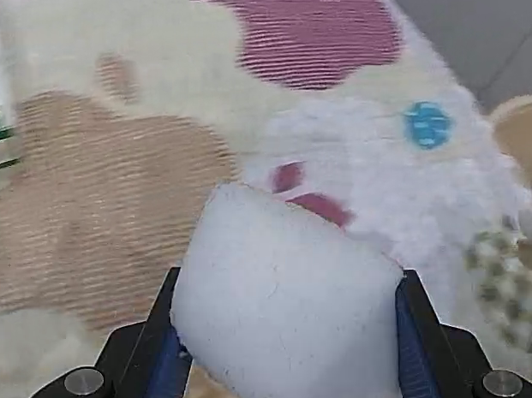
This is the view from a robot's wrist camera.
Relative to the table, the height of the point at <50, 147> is 0.0 centimeters.
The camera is 20.4 centimeters above the table.
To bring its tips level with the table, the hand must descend 8.1 centimeters.
